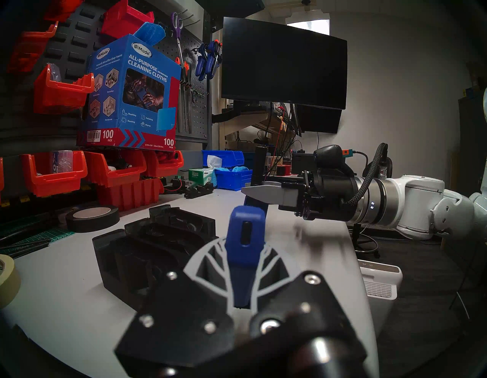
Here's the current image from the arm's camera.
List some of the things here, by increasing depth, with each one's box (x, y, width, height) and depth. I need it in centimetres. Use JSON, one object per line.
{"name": "black tape roll", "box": [66, 205, 53, 28], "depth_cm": 31.6}
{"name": "red plastic bin", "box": [85, 150, 62, 37], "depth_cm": 35.6}
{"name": "red plastic bin", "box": [97, 179, 66, 32], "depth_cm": 44.8}
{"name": "red plastic bin", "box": [143, 151, 41, 26], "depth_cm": 50.8}
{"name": "purple scissors", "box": [171, 9, 30, 59], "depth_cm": 56.4}
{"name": "blue plastic bin", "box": [214, 170, 38, 21], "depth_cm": 72.5}
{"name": "black monitor", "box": [221, 17, 126, 92], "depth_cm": 73.7}
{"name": "green cardboard box", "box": [188, 168, 25, 18], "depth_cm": 74.7}
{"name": "blue plastic bin", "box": [202, 150, 42, 18], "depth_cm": 85.7}
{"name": "black monitor", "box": [296, 105, 46, 29], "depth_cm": 224.2}

